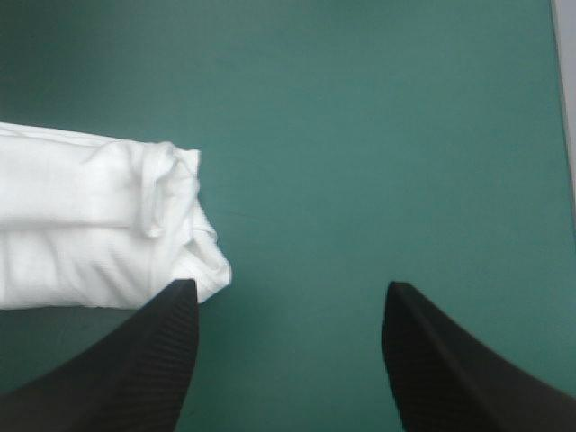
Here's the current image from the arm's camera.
I want to know how far the point at [502, 157] is from the point at [164, 247]. Give it in inches. Answer in a sentence.
=> The point at [502, 157] and the point at [164, 247] sit about 10.7 in from each other.
What's the distance from my viewpoint to the point at [368, 229] in inches? Answer in a sentence.
=> The distance between the camera and the point at [368, 229] comes out to 13.3 in.
I want to know how far the point at [502, 157] is from the camera. Give it in inches. Tell me briefly.
=> The scene depth at the point at [502, 157] is 14.3 in.
